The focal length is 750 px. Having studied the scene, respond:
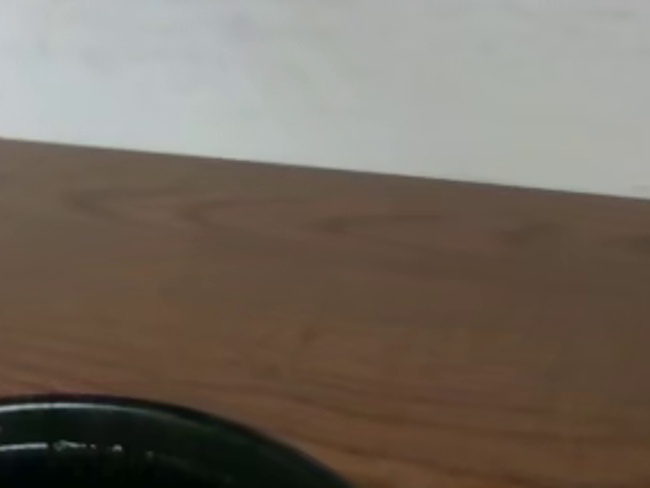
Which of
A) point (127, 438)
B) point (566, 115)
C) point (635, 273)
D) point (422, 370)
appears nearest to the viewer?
point (127, 438)

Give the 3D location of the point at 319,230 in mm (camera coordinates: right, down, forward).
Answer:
(-3, -9, 537)

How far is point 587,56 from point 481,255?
17.4 centimetres

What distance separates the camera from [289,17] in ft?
1.89

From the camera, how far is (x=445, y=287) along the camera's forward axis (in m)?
0.47

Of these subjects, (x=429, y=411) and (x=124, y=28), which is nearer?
(x=429, y=411)

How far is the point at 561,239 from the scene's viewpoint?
527mm

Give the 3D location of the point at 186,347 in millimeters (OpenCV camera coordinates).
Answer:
(-76, 57, 413)

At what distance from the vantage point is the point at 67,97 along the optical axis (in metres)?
0.65

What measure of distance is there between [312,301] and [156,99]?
270 millimetres

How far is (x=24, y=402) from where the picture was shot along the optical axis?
337 millimetres

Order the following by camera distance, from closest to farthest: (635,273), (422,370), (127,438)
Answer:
1. (127,438)
2. (422,370)
3. (635,273)

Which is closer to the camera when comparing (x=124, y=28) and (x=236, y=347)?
(x=236, y=347)

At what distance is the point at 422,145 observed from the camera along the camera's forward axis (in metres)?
0.60

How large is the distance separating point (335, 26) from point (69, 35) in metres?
0.22

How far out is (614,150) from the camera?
57.1 centimetres

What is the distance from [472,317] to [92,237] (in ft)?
0.88

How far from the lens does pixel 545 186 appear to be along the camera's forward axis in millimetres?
597

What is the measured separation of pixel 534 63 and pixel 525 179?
9.4 centimetres

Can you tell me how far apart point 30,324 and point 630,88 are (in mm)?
444

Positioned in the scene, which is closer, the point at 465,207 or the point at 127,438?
the point at 127,438

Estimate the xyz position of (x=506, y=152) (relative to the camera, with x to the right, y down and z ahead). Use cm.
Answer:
(14.6, -7.3, 58.9)

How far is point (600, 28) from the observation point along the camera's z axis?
0.53 metres
